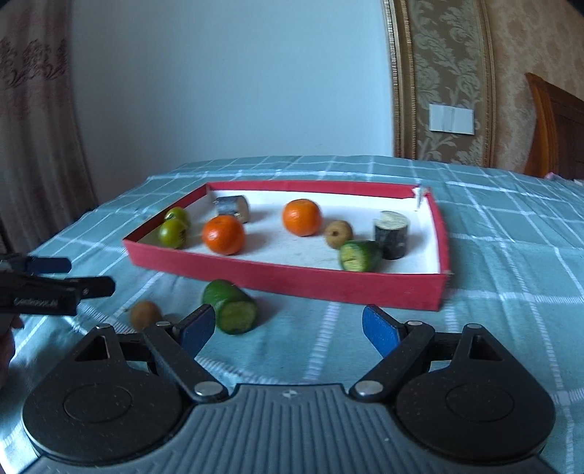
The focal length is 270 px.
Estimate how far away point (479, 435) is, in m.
0.033
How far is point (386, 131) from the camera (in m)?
0.837
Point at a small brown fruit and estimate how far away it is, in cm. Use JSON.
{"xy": [339, 231], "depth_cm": 25.8}
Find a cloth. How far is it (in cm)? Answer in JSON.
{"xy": [515, 229], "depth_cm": 26.9}
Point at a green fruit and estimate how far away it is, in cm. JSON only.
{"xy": [173, 229], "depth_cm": 28.6}
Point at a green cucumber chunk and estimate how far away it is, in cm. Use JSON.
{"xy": [357, 255], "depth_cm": 21.8}
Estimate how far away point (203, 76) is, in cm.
78.3
